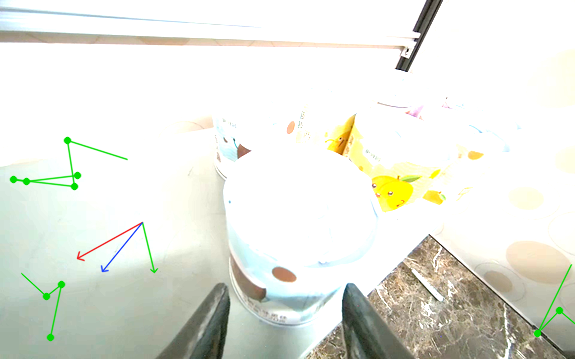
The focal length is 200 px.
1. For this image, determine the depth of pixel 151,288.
111 mm
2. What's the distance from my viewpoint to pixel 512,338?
458 mm
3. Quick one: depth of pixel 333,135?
181 mm
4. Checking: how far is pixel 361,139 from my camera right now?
145 mm
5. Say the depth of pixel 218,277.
121 mm
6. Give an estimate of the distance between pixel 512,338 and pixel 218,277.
713 mm
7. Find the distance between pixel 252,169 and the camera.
97 mm
